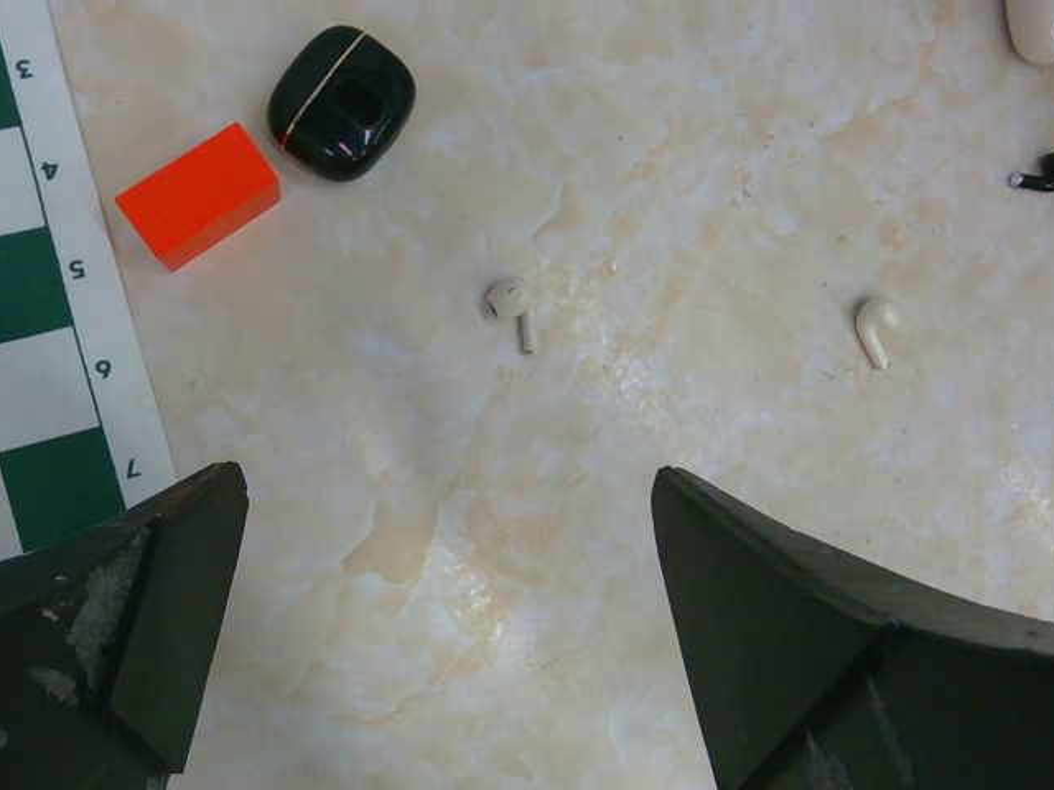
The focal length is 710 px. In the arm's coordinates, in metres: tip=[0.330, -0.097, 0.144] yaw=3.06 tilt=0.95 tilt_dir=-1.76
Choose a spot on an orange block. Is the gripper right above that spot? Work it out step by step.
Orange block: at (198, 195)
Where the gripper would land: (392, 467)
Gap right in the image ≈ -0.071 m
Gap up in the image ≈ 0.094 m
Image right, in the arm's axes = (cos(yaw), sin(yaw)) = (cos(3.06), sin(3.06)) = (-0.997, 0.082)
Image up, in the arm's axes = (-sin(yaw), cos(yaw)) = (-0.082, -0.997)
Move = gap right * image right + gap up * image up = -0.071 * (-0.997, 0.082) + 0.094 * (-0.082, -0.997) = (0.063, -0.100) m
Target = tip + move = (0.330, -0.097) + (0.063, -0.100) = (0.393, -0.197) m
Distance to move = sqrt(0.063^2 + (-0.100)^2) = 0.118 m
Lined up (within 0.02 m)? 0.118 >= 0.02, so no
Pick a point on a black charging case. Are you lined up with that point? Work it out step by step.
Black charging case: at (343, 102)
Where the gripper would land: (392, 467)
Gap right in the image ≈ -0.022 m
Gap up in the image ≈ 0.131 m
Image right, in the arm's axes = (cos(yaw), sin(yaw)) = (cos(3.06), sin(3.06)) = (-0.997, 0.082)
Image up, in the arm's axes = (-sin(yaw), cos(yaw)) = (-0.082, -0.997)
Move = gap right * image right + gap up * image up = -0.022 * (-0.997, 0.082) + 0.131 * (-0.082, -0.997) = (0.011, -0.132) m
Target = tip + move = (0.330, -0.097) + (0.011, -0.132) = (0.341, -0.229) m
Distance to move = sqrt(0.011^2 + (-0.132)^2) = 0.132 m
Lined up (within 0.02 m)? 0.132 >= 0.02, so no
